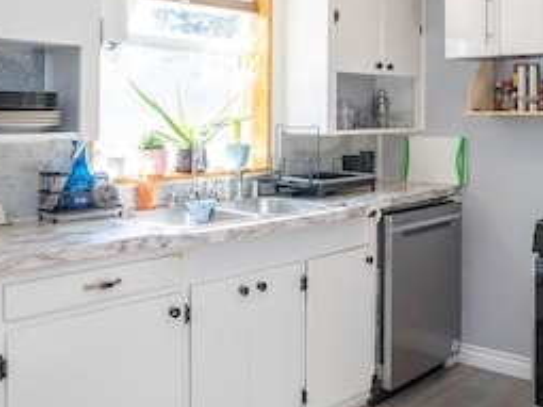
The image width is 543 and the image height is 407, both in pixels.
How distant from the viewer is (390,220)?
317 cm

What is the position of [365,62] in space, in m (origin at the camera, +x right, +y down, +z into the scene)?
(0.50, -0.75, 3.48)

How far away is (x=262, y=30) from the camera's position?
3452 millimetres

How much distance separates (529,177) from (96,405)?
2.32m

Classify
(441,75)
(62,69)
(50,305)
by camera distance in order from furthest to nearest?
(441,75), (62,69), (50,305)

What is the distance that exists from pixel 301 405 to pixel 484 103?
1746 mm

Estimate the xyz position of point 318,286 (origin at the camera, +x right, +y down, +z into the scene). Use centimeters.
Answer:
(21, 34, 288)

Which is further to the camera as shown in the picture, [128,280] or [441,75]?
[441,75]

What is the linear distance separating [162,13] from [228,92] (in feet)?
1.71

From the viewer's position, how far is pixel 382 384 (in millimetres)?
3237

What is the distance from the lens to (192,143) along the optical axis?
123 inches

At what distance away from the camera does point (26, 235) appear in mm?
2274

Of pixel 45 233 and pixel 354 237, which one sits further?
pixel 354 237

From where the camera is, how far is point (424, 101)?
3.83 metres

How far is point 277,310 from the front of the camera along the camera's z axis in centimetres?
272

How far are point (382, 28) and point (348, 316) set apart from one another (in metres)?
1.57

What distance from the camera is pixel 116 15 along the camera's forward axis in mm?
2516

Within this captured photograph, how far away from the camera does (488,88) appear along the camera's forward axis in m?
3.38

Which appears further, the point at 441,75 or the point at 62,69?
the point at 441,75

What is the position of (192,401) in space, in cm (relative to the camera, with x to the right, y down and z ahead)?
(-25, 67, 245)

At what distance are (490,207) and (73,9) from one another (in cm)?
233

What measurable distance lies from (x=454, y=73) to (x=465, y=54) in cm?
41

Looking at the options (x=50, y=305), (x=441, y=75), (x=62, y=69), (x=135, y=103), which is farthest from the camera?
(x=441, y=75)
